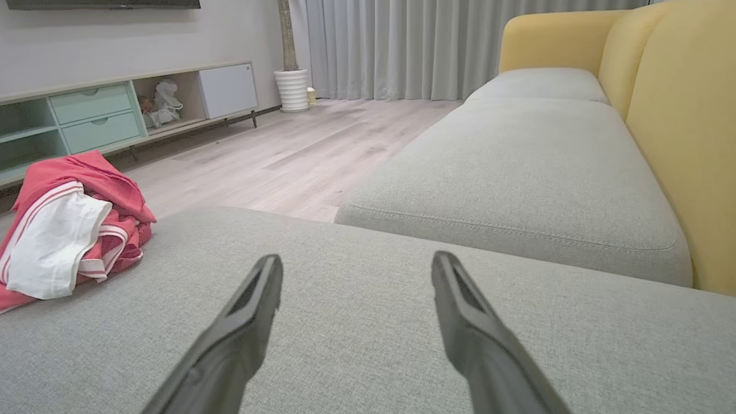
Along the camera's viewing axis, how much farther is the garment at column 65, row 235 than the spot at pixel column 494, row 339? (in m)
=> 0.32 m.
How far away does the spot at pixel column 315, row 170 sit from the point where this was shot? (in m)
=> 1.94 m.
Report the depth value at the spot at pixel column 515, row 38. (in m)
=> 2.59 m.
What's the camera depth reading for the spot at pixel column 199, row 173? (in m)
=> 2.02 m.
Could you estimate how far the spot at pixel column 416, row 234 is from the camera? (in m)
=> 0.62 m.
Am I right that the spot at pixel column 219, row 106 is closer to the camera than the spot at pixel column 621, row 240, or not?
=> Nope.
